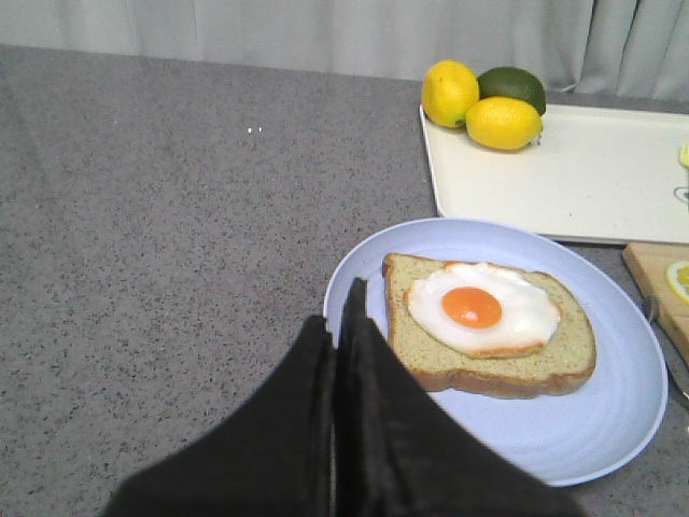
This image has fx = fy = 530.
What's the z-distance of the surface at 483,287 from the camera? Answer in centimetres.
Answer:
38.1 cm
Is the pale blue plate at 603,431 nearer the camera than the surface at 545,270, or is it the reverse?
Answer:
the pale blue plate at 603,431
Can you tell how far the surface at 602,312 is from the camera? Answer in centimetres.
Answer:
39.5 cm
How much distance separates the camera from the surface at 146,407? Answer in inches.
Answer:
13.0 in
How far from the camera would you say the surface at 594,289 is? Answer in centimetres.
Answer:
40.3 cm
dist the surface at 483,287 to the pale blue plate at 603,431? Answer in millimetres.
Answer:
115 mm
